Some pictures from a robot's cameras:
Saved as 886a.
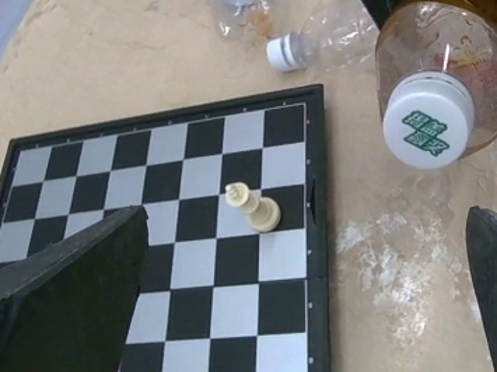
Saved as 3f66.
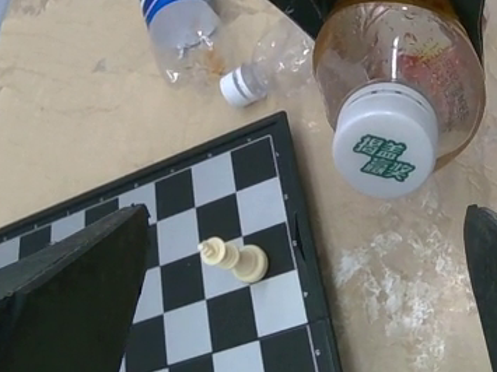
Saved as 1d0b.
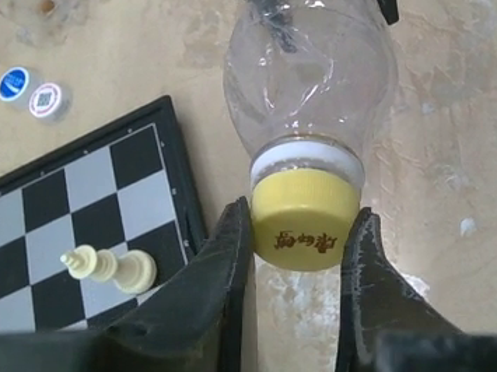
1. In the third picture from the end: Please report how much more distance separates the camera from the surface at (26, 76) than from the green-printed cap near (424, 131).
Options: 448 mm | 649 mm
448 mm
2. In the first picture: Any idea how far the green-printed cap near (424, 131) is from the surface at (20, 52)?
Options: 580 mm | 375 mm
580 mm
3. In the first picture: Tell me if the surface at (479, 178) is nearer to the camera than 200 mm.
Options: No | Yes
No
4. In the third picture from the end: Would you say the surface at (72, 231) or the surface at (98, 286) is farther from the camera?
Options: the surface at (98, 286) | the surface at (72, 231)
the surface at (72, 231)
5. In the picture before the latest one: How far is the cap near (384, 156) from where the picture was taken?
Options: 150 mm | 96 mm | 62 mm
150 mm
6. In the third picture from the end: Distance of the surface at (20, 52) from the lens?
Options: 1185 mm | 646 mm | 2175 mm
646 mm
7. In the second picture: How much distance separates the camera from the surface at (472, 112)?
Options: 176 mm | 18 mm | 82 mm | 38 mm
176 mm
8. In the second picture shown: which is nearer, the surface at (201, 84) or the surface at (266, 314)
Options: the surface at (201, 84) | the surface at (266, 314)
the surface at (266, 314)
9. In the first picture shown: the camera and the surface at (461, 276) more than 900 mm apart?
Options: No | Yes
No
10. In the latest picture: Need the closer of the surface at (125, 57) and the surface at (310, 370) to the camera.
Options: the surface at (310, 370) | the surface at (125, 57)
the surface at (310, 370)
